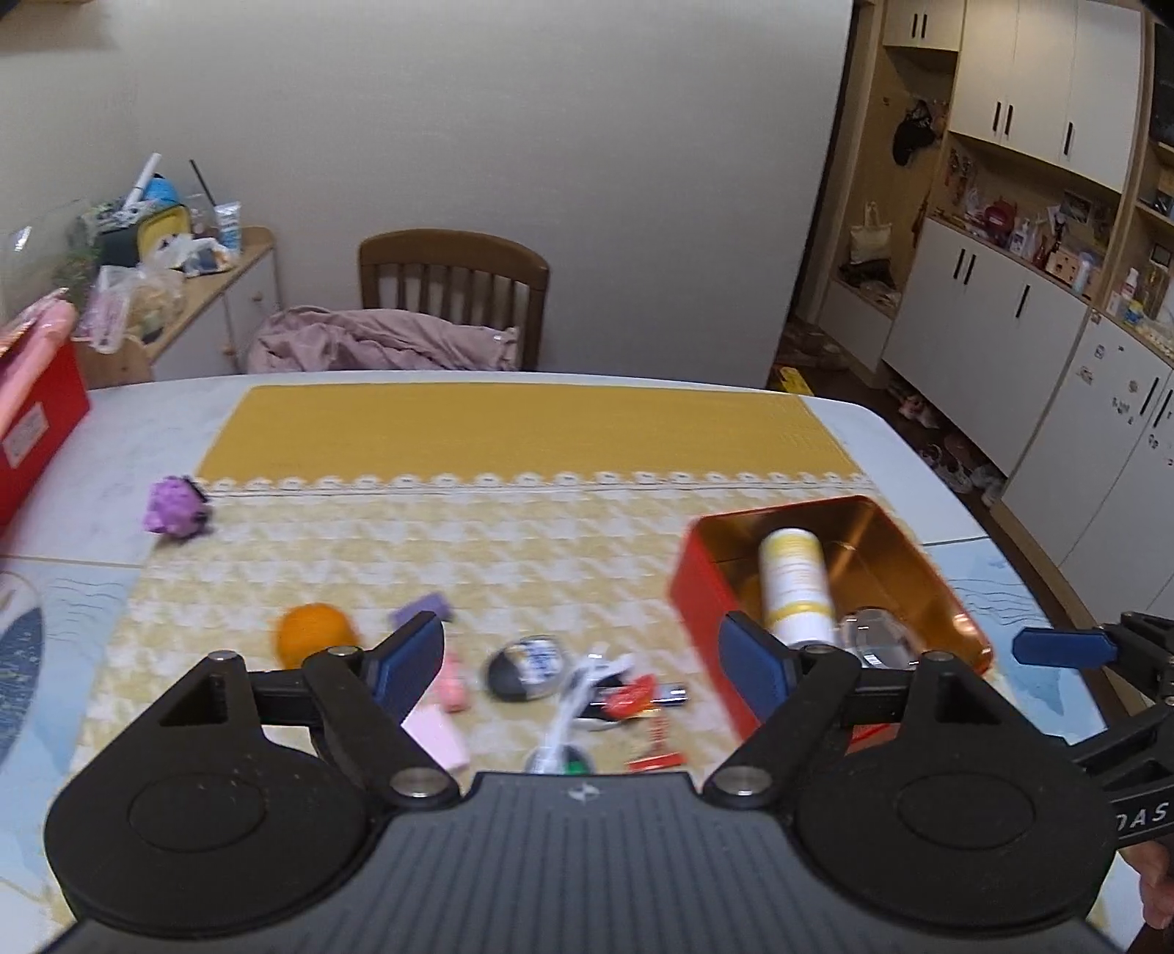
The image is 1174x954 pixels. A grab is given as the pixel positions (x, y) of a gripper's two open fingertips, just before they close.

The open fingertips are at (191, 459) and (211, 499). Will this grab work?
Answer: No

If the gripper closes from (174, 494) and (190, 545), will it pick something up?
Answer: Yes

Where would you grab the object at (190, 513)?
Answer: [[139, 539], [220, 499]]

